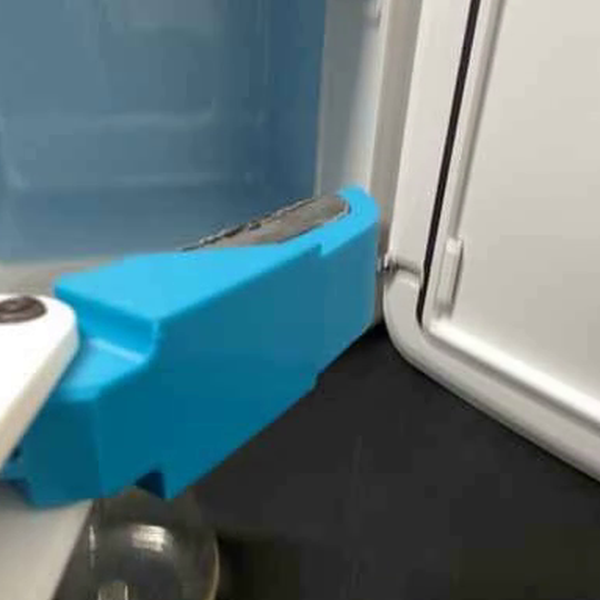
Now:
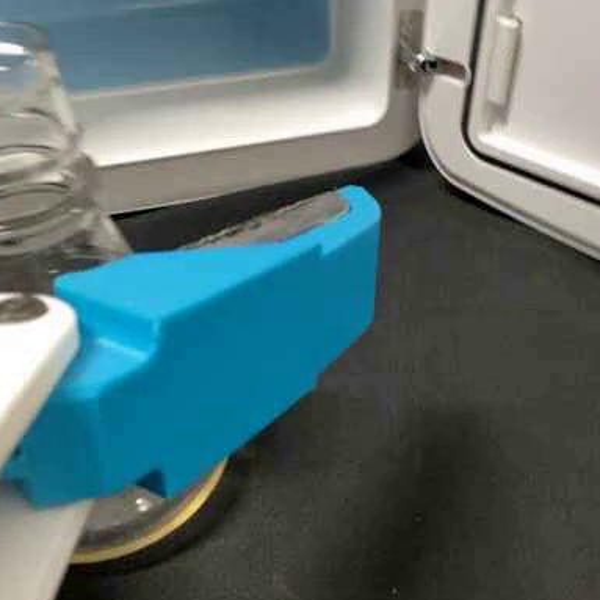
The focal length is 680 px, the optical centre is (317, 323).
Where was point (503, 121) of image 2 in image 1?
[449, 314]
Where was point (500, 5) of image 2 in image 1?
[448, 228]
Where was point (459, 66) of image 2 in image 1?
[415, 271]
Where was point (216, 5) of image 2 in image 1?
[215, 184]
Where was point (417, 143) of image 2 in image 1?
[380, 322]
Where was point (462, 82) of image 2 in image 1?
[417, 283]
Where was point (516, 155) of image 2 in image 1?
[459, 343]
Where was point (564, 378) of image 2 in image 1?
[494, 539]
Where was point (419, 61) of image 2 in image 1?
[383, 262]
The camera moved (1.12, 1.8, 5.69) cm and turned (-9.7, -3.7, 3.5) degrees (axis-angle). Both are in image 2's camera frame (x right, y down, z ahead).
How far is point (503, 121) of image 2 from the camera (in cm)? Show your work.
Same point in image 1: (449, 314)
Lens distortion: small
Without the rotation = (449, 314) rotated by (9.7, 3.7, -3.5) degrees = (494, 187)
Parallax in y = 187 − 121 = 66 px
Pixels from centre = 187 − 323 = -136 px
Depth = (focal length × move down − pixels from centre × move ahead) ÷ parallax = (680 × 1.8 − (-136) × 5.69) ÷ 66 = (1224 − (-773.84)) ÷ 66 = 1997.84 ÷ 66 = 30.3 cm
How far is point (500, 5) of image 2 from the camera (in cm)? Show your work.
Same point in image 1: (448, 228)
Lens distortion: small
Without the rotation = (448, 228) rotated by (9.7, 3.7, -3.5) degrees = (491, 94)
Parallax in y = 94 − 5 = 89 px
Pixels from centre = 94 − 323 = -229 px
Depth = (focal length × move down − pixels from centre × move ahead) ÷ parallax = (680 × 1.8 − (-229) × 5.69) ÷ 89 = (1224 − (-1303.01)) ÷ 89 = 2527.01 ÷ 89 = 28.4 cm
